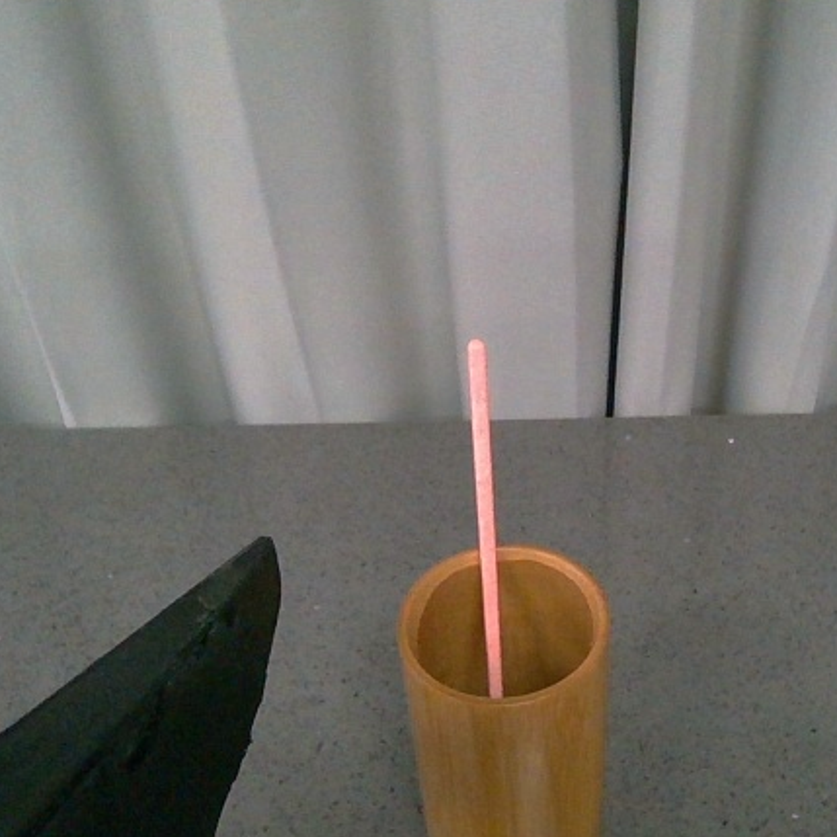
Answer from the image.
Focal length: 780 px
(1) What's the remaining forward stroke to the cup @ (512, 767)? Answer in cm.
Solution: 9.4
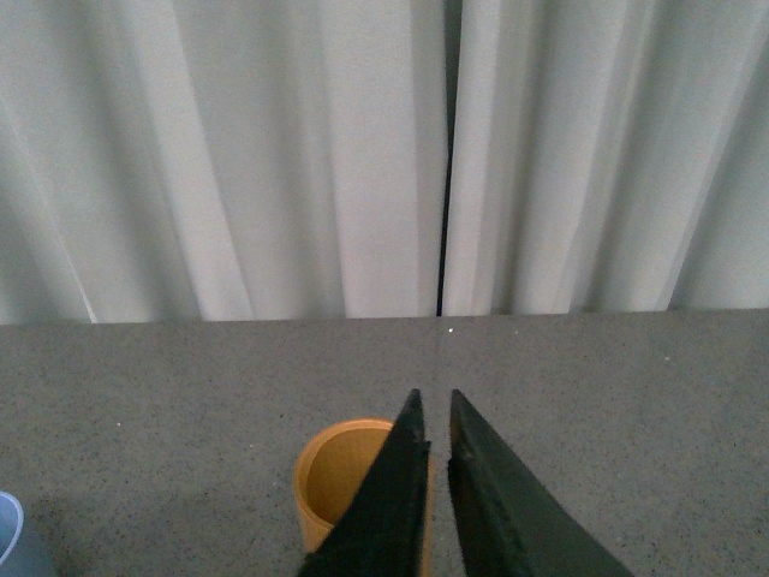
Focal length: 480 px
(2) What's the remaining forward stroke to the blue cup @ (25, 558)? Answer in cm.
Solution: 8.4
